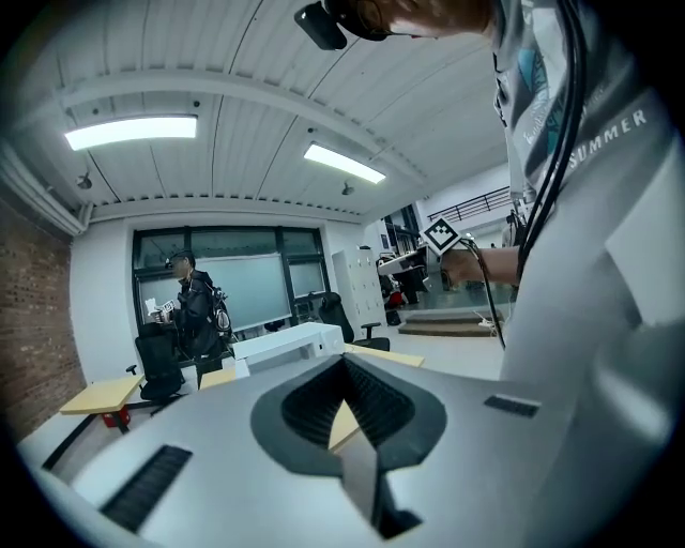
<question>depth from camera for the spot at pixel column 455, row 261
In inches, please.</question>
<answer>13.0 inches</answer>
<question>Along the viewing direction, how far away is the spot at pixel column 441, row 272? In inches, please.</question>
<answer>13.7 inches</answer>
<question>what is distance between the spot at pixel column 455, row 261 and the spot at pixel column 441, row 272
In inches, please.</question>
<answer>1.6 inches</answer>
<question>depth of the spot at pixel column 207, row 199
In inches, please.</question>
<answer>81.2 inches</answer>
